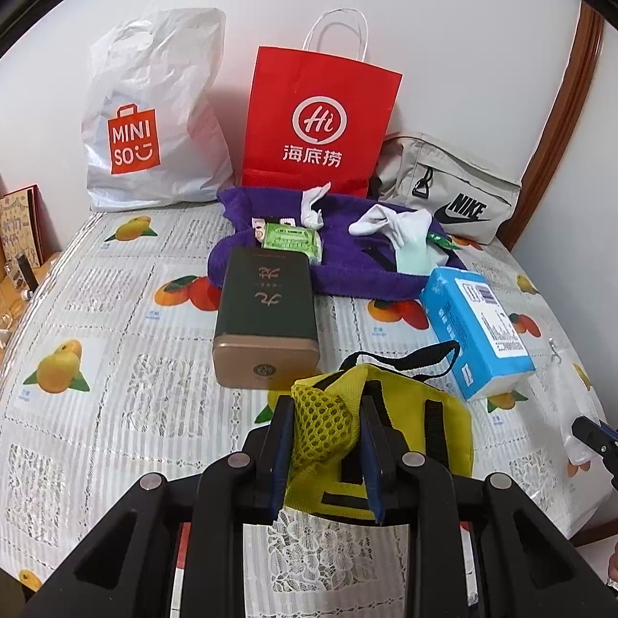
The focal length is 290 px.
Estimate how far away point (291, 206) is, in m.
0.43
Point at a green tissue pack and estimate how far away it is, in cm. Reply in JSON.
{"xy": [291, 240], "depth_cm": 33.7}
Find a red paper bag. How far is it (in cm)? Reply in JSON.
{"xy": [320, 119], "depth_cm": 37.0}
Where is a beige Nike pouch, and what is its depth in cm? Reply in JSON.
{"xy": [448, 190], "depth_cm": 47.3}
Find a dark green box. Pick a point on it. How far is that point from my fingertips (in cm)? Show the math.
Where the fingertips would meet: pixel (323, 406), depth ~ 13.1 cm
Dark green box: pixel (265, 309), depth ~ 22.3 cm
Ahead = object depth - fingertip depth = 22.3 - 13.1 = 9.2 cm
Right of the fingertips ~ -4.5 cm
Down from the fingertips ~ -5.1 cm
Straight-line distance = sqrt(ahead**2 + right**2 + down**2) = sqrt(9.2**2 + (-4.5)**2 + (-5.1)**2) = 11.4 cm
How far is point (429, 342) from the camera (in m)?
0.33
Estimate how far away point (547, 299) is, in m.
0.61
